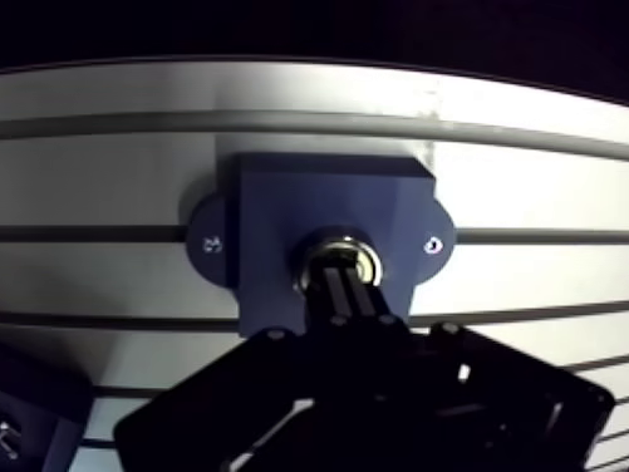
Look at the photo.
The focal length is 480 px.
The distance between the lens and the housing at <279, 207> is 7.0 inches.
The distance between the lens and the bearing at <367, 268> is 7.2 inches.
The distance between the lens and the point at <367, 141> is 7.7 inches.
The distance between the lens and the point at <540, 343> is 10.6 inches.
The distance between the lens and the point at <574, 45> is 7.5 inches.
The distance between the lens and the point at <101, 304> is 8.4 inches.
